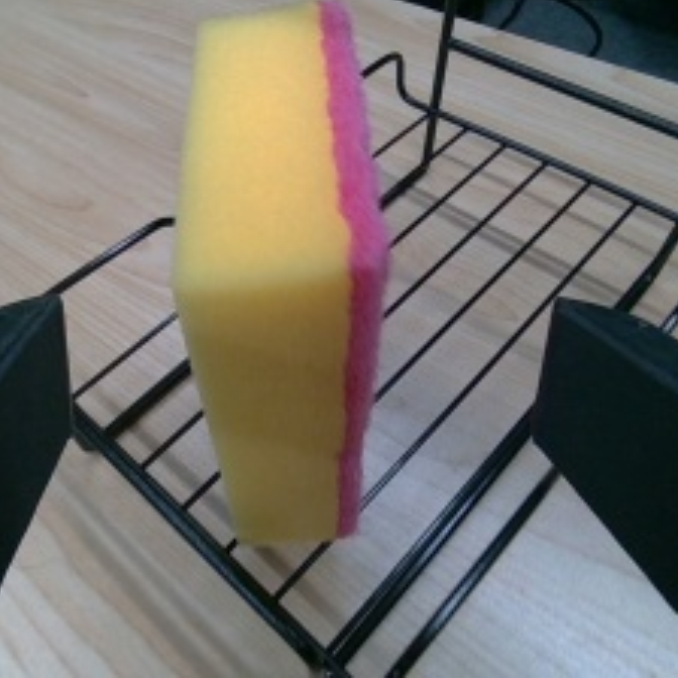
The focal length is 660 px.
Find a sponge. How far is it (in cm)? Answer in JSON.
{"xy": [279, 270], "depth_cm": 8.8}
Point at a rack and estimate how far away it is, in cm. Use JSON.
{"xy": [522, 231], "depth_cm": 27.6}
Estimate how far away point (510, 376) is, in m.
0.235
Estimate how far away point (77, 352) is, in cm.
26.4
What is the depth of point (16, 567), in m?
0.212
